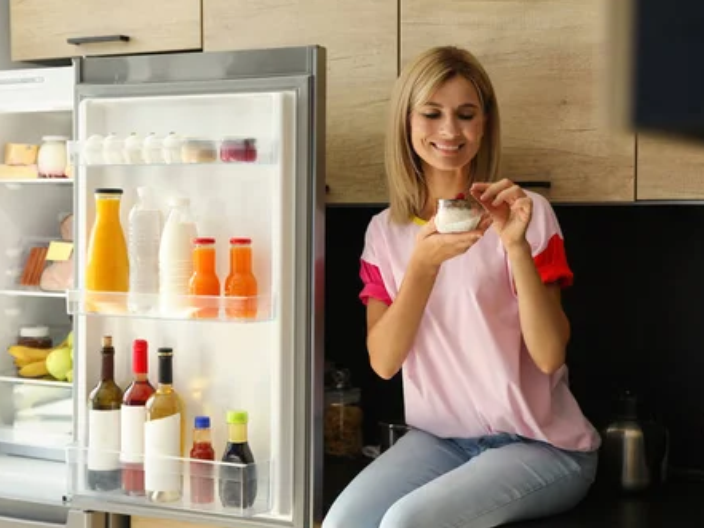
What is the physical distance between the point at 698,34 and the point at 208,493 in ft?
6.56

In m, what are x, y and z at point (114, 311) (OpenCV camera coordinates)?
(-0.47, 0.09, 2.14)

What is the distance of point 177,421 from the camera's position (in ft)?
7.07

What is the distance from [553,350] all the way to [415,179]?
43 cm

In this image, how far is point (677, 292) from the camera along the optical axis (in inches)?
89.0

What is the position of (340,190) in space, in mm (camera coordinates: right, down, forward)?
(-24, -157, 2300)

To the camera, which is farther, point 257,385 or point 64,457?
point 64,457

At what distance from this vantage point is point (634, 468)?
81.6 inches

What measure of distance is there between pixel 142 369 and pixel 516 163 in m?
0.85

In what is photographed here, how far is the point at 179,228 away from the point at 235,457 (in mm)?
453

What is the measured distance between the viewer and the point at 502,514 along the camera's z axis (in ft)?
6.10

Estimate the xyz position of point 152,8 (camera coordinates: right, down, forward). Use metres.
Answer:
(-0.45, -0.58, 2.48)

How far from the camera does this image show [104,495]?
2.22m

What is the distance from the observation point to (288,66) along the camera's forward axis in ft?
6.71

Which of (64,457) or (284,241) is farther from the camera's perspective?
(64,457)

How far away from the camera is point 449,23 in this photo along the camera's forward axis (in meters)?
2.17

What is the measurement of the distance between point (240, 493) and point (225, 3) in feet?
3.51

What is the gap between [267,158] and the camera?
204 cm

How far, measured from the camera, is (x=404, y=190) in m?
2.08

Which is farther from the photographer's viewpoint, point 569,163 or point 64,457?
point 64,457

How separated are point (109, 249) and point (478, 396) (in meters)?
0.78
